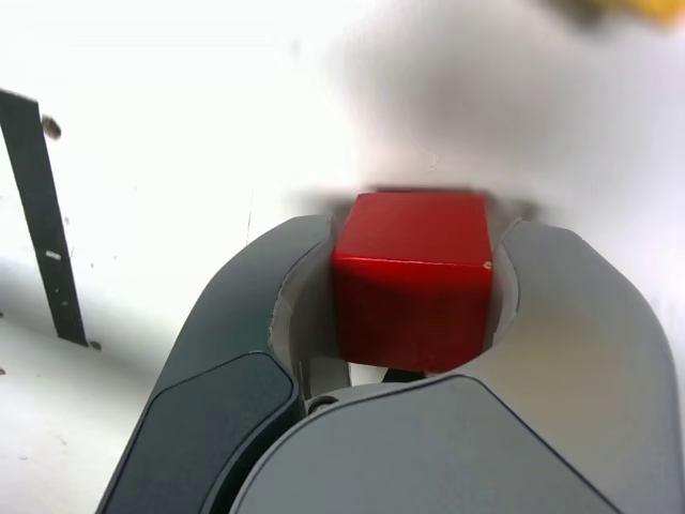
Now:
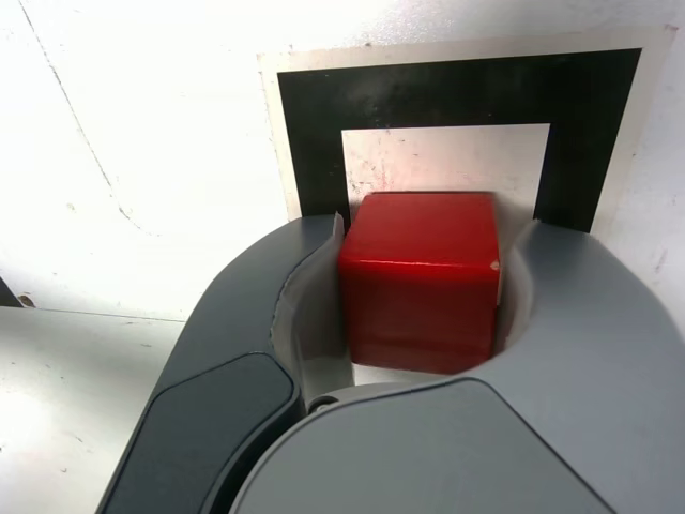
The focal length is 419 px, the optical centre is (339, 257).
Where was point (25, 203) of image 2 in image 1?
[151, 294]
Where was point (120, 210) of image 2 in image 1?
hidden
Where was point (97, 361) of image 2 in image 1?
[133, 399]
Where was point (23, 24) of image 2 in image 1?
[243, 214]
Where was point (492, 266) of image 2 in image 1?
on the gripper
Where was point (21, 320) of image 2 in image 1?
[77, 354]
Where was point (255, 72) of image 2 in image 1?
hidden
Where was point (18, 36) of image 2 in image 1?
[233, 218]
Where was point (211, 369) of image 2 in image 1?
on the gripper
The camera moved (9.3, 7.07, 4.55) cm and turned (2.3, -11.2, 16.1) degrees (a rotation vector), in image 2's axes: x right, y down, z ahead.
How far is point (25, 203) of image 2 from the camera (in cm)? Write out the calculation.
In image 1: (151, 294)
Lens distortion: small
With the camera's turn undone = (151, 294) rotated by (-2.3, 11.2, -16.1) degrees = (259, 345)
Shift in x = 259 - 25 = 234 px
Pixels from centre = 259 - 339 = -80 px
Depth = (focal length * move right - pixels from centre * move ahead) / shift = (419 * 9.3 - (-80) * 4.55) / 234 = (3896.7 - (-364)) / 234 = 4260.7 / 234 = 18.2 cm
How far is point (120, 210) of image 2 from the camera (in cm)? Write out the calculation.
In image 1: hidden, so can't triangulate
Estimated depth ~ 17.1 cm
